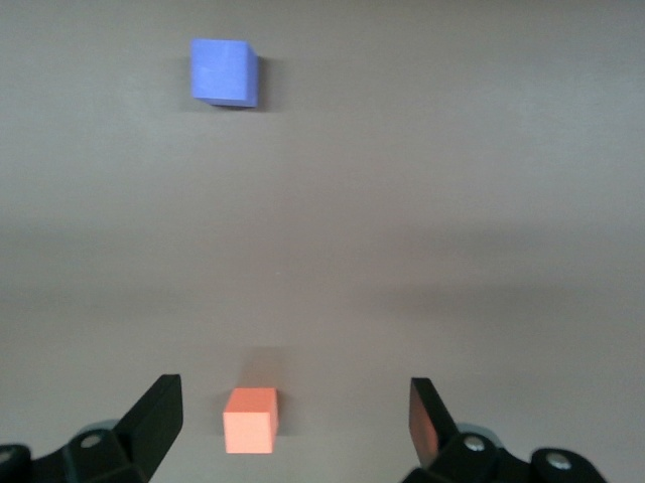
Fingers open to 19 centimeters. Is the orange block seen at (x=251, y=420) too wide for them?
no
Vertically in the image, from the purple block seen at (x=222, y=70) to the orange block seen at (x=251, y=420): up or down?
down
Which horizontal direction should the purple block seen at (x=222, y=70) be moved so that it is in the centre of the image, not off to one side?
right
